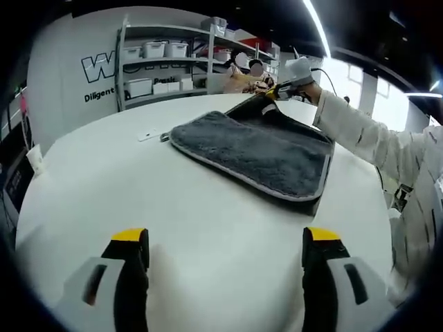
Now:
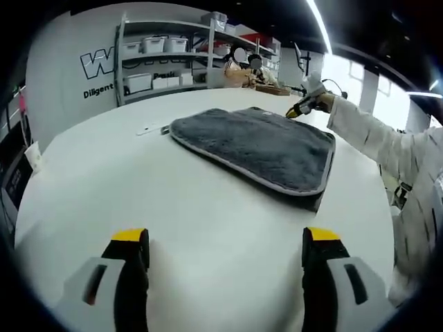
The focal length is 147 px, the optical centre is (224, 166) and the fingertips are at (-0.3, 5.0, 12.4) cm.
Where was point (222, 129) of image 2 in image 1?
[222, 136]
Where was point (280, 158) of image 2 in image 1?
[279, 164]
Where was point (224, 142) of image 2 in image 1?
[224, 150]
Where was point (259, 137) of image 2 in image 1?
[257, 144]
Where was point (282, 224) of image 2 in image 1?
[280, 228]
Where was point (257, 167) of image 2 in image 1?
[256, 174]
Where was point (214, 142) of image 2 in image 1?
[214, 149]
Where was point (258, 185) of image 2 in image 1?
[258, 192]
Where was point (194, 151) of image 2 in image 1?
[195, 158]
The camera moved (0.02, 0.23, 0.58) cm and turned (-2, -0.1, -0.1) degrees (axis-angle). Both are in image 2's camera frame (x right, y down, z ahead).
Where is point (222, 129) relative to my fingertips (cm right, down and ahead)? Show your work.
In image 1: (222, 136)
Lens distortion: small
Corrected for the turn = (222, 136) rotated by (2, 0.1, 0.1) degrees = (222, 131)
Disparity in y = 131 - 129 = 2 px, too small to triangulate
Depth ≈ 29.5 cm
Right of the camera = (x - centre x) × depth / focal length = (222 - 224) × 29.5 / 147 = -0.4 cm
Down from the camera = (y - centre y) × depth / focal length = (129 - 166) × 29.5 / 147 = -7.4 cm
From the fingertips = (right, down, depth) - fingertips = (-0.4, -7.4, 29.5) - (-0.3, 5.0, 12.4) = (-0.1, -12.4, 17.1) cm
Would closing now pinch that exact spot? no
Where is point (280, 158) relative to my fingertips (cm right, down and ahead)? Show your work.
In image 1: (279, 164)
Lens distortion: small
Corrected for the turn = (279, 164) rotated by (2, 0.1, 0.1) degrees = (279, 159)
Disparity in x = 279 - 280 = -1 px, too small to triangulate
Depth ≈ 21.7 cm
Right of the camera ≈ 8.8 cm
Down from the camera ≈ -1.3 cm
From the fingertips = (right, down, depth) - fingertips = (8.8, -1.3, 21.7) - (-0.3, 5.0, 12.4) = (9.1, -6.3, 9.3) cm
Would closing now pinch that exact spot? no
